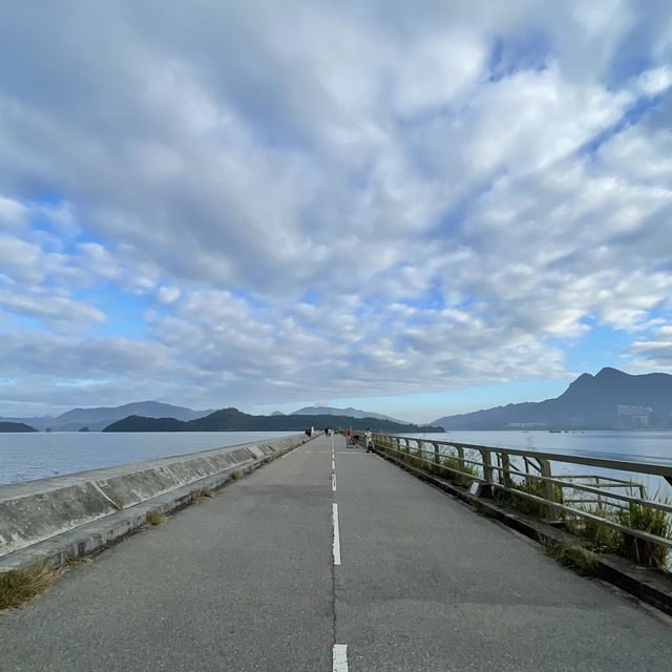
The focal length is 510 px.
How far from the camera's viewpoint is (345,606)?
5.17 metres

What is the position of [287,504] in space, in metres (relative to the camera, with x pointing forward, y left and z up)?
(12.12, 1.16, -4.01)

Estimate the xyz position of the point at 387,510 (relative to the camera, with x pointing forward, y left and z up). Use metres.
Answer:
(11.28, -1.15, -3.87)

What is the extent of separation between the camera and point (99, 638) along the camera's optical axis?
434cm

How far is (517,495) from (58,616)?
865 cm

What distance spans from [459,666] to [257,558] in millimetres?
3808

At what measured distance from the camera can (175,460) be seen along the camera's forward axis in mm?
15523

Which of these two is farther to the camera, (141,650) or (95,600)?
(95,600)

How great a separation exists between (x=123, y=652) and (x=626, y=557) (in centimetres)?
611

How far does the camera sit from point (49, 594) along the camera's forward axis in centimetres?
539

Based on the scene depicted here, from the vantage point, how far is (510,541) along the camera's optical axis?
8.38 meters

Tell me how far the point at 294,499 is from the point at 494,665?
9551 millimetres

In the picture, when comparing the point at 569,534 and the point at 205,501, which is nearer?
the point at 569,534

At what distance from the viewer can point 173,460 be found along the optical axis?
51.1 ft

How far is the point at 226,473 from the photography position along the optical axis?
1789 cm

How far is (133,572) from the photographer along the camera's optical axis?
6309mm

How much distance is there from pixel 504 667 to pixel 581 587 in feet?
8.60

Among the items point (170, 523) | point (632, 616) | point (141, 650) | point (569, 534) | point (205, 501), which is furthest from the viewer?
point (205, 501)

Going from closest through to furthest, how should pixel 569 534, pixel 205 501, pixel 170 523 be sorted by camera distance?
pixel 569 534 → pixel 170 523 → pixel 205 501

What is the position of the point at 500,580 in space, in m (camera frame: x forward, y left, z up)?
(6.20, -2.00, -2.97)

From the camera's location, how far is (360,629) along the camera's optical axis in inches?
180

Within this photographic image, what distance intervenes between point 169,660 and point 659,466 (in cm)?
561

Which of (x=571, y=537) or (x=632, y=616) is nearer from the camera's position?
(x=632, y=616)
